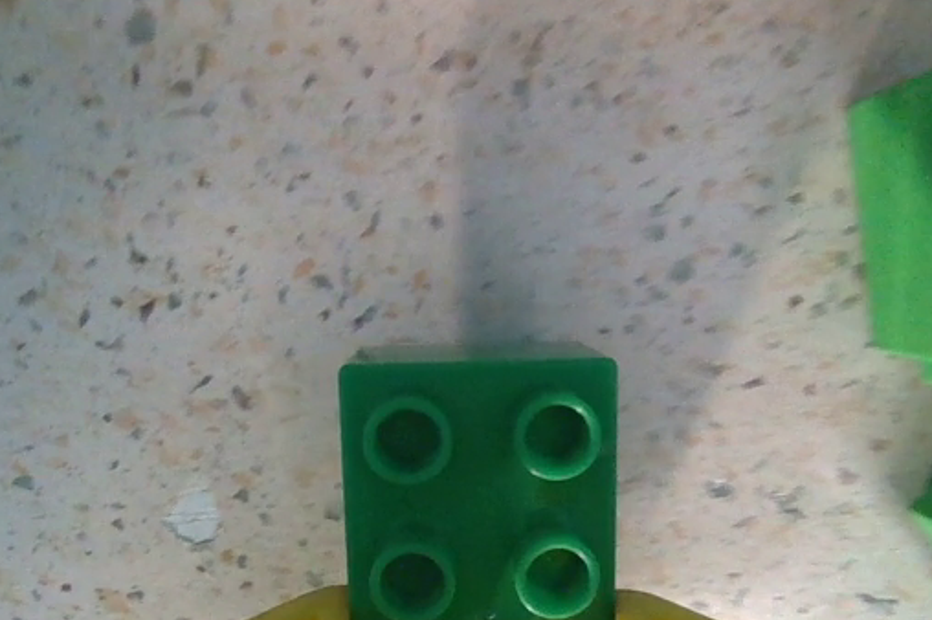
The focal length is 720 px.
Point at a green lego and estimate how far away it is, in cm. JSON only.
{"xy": [479, 453], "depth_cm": 8.2}
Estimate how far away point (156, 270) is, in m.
0.104
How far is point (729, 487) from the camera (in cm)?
11.4
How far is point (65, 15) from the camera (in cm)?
9.9
